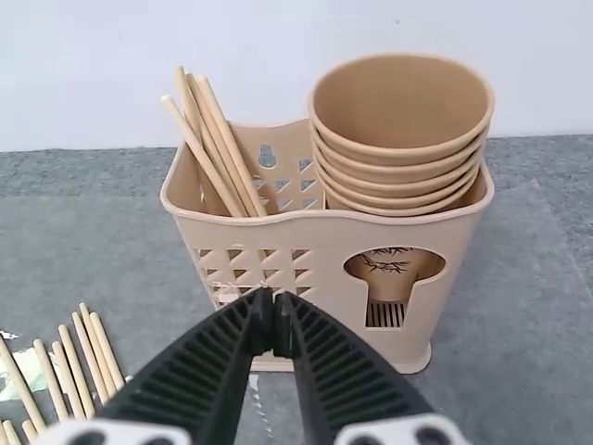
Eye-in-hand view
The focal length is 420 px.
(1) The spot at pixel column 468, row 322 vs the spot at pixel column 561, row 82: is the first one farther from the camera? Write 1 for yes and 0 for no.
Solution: 0
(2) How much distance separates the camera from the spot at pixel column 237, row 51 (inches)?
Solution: approx. 16.5 inches
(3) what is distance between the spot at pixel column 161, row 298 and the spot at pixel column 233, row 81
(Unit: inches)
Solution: approx. 9.3 inches
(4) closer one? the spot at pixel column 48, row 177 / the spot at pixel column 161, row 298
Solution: the spot at pixel column 161, row 298
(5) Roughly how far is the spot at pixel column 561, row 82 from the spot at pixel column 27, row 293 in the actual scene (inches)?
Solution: approx. 21.7 inches
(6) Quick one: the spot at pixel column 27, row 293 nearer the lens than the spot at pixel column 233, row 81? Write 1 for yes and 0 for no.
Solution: 1
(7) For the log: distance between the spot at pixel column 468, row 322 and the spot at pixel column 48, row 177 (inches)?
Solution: approx. 17.7 inches
